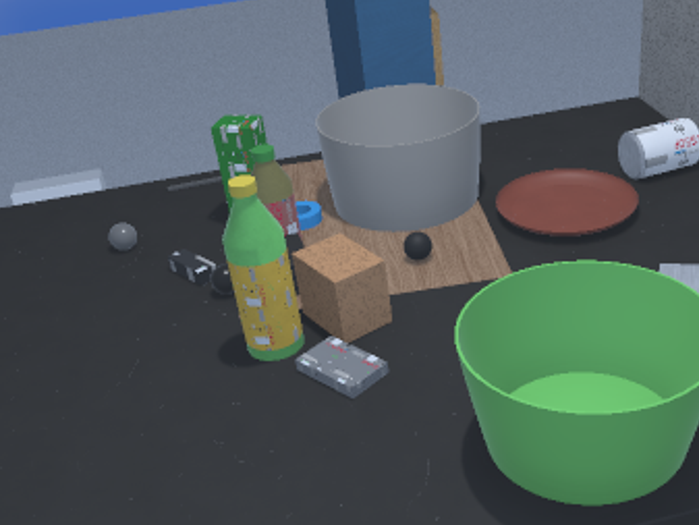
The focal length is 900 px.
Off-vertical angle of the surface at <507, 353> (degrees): 11 degrees
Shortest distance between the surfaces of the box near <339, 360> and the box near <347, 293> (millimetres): 9 mm
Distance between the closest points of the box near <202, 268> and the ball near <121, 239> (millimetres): 94 mm
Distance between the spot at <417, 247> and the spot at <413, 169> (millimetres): 119 mm
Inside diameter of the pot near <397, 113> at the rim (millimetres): 240 mm
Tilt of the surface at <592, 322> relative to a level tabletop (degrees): 79 degrees
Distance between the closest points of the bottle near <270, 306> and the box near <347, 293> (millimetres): 25 mm
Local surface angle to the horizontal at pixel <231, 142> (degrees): 90 degrees
